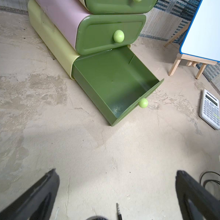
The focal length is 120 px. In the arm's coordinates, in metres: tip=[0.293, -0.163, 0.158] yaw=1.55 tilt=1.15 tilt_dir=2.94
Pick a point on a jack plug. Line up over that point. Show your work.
Jack plug: pixel (118, 211)
Spot straight below the gripper: (86, 192)
Error right in the picture ≈ 0.056 m
Error up in the picture ≈ -0.024 m
Picture right, in the arm's axes = (cos(yaw), sin(yaw)) = (cos(1.55), sin(1.55)) = (0.021, 1.000)
Picture up, in the arm's axes = (-sin(yaw), cos(yaw)) = (-1.000, 0.021)
Move = error right × picture right + error up × picture up = 0.056 × (0.021, 1.000) + (-0.024) × (-1.000, 0.021) = (0.025, 0.055) m
New position = tip + move = (0.293, -0.163) + (0.025, 0.055) = (0.318, -0.108) m
Distance to move = √(0.025² + 0.055²) = 0.060 m
Lined up already (within 0.02 m)? 0.060 ≥ 0.02, so no
